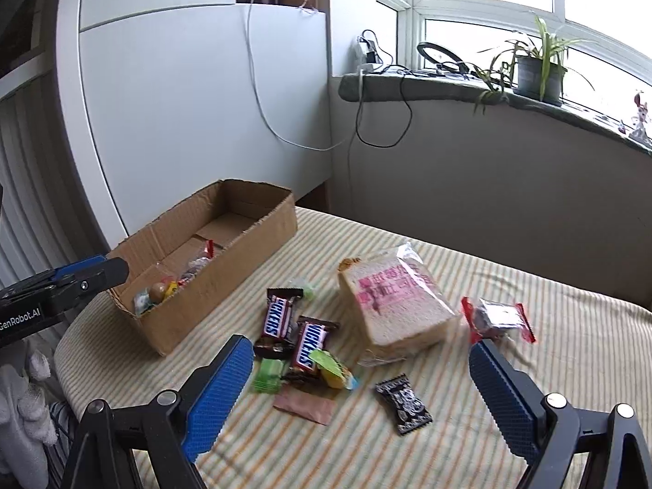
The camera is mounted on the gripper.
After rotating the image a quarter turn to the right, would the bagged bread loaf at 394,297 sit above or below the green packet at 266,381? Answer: below
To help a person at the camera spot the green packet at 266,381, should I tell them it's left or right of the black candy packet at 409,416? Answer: left
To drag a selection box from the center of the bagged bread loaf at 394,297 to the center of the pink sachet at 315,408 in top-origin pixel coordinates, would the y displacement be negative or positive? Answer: positive
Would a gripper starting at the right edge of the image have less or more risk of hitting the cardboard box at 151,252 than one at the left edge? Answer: less
